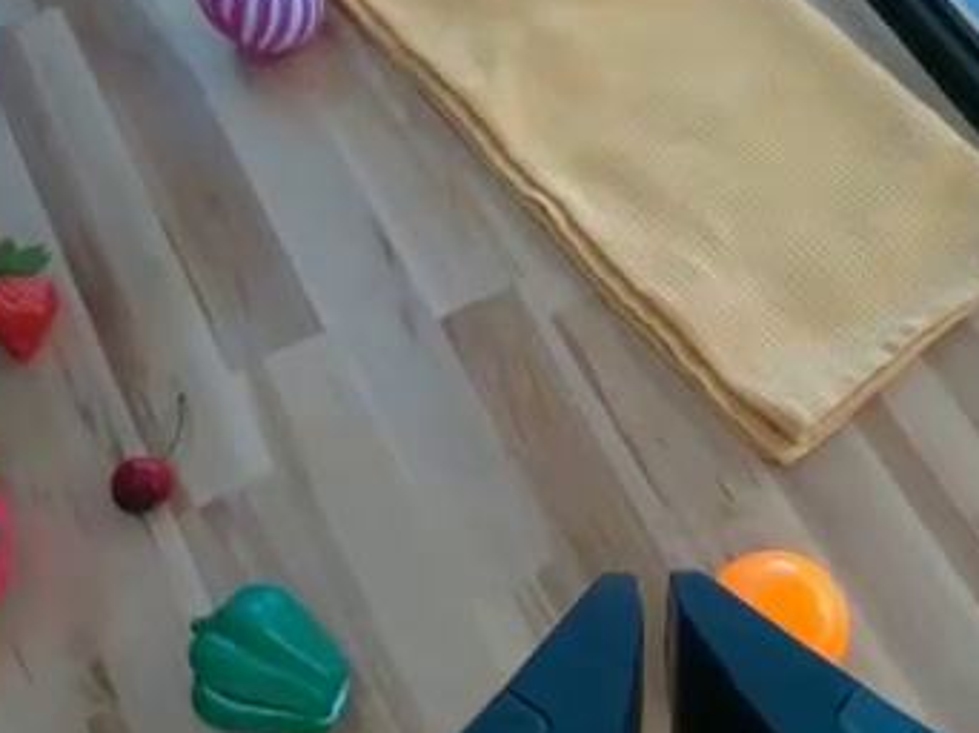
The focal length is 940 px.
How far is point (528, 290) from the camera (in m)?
0.425
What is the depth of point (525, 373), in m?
0.409
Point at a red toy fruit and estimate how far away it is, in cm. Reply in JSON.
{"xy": [12, 296], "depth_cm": 38.3}
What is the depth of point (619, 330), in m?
0.419
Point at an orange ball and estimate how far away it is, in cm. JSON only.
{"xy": [788, 588], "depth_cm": 34.6}
